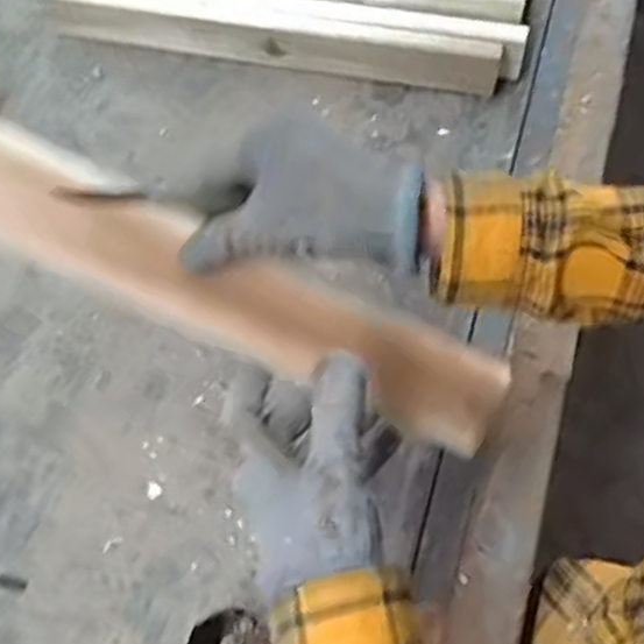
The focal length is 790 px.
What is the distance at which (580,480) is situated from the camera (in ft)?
4.54

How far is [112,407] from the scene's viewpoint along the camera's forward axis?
549 mm

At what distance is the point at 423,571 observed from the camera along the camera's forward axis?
0.50 metres

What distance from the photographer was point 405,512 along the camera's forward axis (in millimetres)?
506

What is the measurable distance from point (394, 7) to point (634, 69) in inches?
45.89

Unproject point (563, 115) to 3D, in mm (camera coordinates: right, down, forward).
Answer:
(192, -164, 616)

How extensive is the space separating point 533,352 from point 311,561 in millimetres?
274

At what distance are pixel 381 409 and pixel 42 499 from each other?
0.24 metres

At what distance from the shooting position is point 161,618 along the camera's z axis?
0.49 meters

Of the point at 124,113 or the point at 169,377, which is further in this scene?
the point at 124,113

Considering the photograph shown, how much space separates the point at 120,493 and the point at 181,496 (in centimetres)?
3.9

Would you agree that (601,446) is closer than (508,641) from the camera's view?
No

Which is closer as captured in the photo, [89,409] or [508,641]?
[508,641]

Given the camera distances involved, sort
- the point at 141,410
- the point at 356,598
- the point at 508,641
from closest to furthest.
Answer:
the point at 356,598
the point at 508,641
the point at 141,410

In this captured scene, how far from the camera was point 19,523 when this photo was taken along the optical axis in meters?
0.52

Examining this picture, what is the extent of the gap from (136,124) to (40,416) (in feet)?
0.78

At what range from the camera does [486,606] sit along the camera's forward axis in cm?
49.1

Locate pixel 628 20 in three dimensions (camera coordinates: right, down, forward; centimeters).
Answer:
(26.3, -25.9, 65.9)

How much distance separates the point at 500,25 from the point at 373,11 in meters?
0.10

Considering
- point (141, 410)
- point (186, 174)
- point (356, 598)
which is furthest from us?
point (186, 174)

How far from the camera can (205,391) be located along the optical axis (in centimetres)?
54.5

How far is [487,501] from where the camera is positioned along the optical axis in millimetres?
511

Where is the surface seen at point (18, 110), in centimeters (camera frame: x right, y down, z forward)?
(-24.4, -17.1, 64.1)
